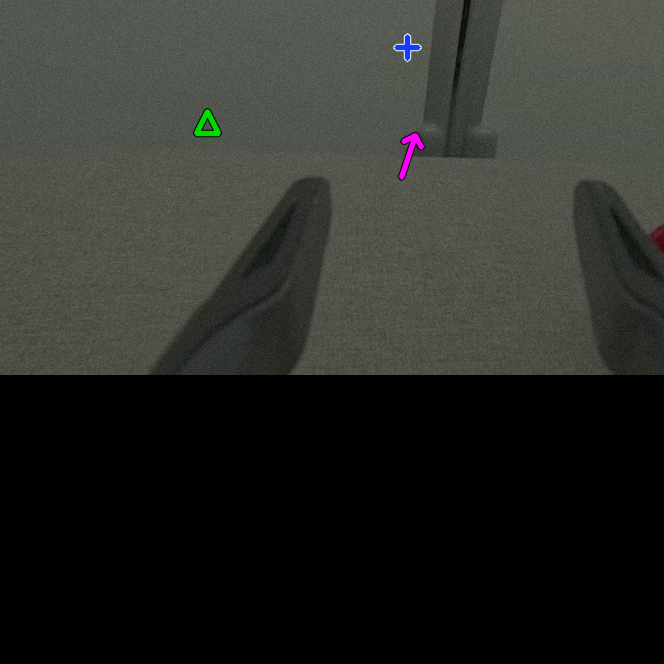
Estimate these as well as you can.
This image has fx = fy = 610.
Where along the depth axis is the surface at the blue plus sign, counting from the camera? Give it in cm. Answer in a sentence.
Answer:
It's about 70.7 cm away.
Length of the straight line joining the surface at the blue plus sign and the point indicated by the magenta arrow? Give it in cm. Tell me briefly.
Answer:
~11.6 cm
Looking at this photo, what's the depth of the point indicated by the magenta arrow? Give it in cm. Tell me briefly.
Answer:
76.6 cm from the camera.
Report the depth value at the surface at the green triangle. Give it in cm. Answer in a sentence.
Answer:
I'd estimate 75.7 cm.
